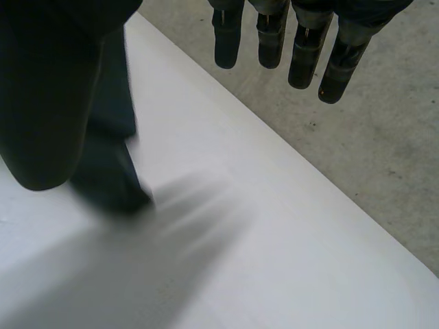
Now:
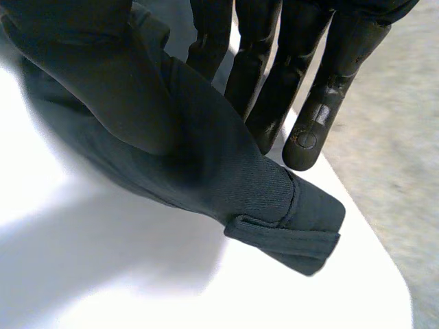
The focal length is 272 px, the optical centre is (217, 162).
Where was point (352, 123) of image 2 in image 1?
[328, 119]
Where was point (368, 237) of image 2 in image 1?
[381, 235]
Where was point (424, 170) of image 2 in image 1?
[416, 148]
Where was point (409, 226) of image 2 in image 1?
[420, 212]
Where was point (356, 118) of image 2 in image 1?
[330, 113]
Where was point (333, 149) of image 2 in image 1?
[316, 150]
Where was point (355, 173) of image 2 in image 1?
[346, 169]
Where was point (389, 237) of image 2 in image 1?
[403, 229]
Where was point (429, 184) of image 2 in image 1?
[425, 161]
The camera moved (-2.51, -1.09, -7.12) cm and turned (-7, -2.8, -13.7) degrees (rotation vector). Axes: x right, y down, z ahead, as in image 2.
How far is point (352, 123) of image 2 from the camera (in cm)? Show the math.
In image 1: (328, 119)
Lens distortion: small
Without the rotation = (328, 119) rotated by (7, 2.8, 13.7) degrees = (358, 114)
Disparity in y = 114 - 123 = -9 px, too small to triangulate
Depth ≈ 68.3 cm
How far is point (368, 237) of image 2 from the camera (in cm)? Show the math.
In image 1: (381, 235)
Lens distortion: small
Without the rotation = (381, 235) rotated by (7, 2.8, 13.7) degrees = (375, 240)
Disparity in x = 375 - 368 = 7 px, too small to triangulate
Depth ≈ 68.4 cm
